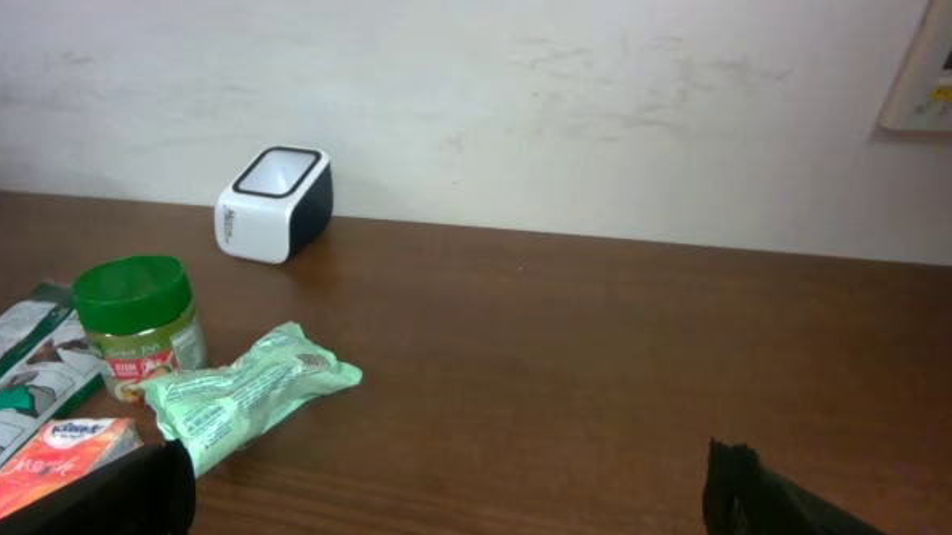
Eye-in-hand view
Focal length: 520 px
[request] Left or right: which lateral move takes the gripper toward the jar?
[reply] Left
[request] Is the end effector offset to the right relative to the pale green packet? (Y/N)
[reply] Y
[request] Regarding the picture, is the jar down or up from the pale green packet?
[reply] Up
